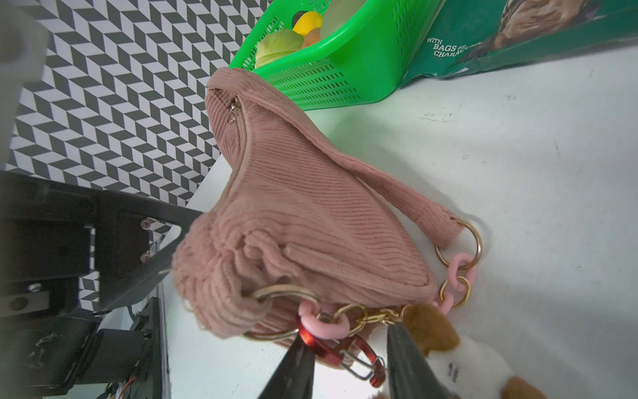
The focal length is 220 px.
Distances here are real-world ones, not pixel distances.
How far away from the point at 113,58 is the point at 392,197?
0.591 m

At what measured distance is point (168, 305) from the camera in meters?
0.371

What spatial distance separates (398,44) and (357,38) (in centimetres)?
4.6

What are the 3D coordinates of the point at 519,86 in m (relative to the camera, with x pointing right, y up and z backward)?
(0.145, 0.087, -0.172)

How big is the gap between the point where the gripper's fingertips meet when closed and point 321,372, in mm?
104

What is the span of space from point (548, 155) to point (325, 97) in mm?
224

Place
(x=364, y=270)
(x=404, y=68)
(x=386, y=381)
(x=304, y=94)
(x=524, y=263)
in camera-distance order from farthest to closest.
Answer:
1. (x=304, y=94)
2. (x=404, y=68)
3. (x=524, y=263)
4. (x=364, y=270)
5. (x=386, y=381)

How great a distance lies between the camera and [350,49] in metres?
0.199

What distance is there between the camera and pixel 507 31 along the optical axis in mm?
174

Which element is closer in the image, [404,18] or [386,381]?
[386,381]

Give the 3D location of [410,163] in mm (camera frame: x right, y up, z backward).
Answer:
(71, 37, -200)

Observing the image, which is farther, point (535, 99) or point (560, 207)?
point (535, 99)

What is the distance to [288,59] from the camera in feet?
0.741

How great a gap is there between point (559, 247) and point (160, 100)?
66.3 centimetres

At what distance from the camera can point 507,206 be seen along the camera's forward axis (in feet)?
0.473

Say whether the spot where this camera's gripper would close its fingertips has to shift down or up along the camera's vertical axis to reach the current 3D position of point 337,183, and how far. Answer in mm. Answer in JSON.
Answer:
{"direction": "up", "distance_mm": 64}

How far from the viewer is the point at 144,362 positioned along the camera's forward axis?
317 millimetres

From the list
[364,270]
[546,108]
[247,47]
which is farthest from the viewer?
[247,47]

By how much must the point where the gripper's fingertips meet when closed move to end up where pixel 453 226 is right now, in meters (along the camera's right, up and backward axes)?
(0.071, 0.040, -0.047)

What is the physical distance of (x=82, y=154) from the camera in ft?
1.454

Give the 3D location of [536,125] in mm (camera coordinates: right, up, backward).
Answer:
(141, 53, -154)

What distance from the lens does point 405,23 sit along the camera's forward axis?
20.5cm

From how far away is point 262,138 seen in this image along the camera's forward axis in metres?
0.135

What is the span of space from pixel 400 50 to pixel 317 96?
4.35 inches

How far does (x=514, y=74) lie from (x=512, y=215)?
11.6 cm

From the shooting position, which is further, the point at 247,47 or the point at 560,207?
the point at 247,47

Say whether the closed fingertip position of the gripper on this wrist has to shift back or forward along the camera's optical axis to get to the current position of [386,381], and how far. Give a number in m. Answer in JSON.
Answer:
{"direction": "back", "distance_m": 0.031}
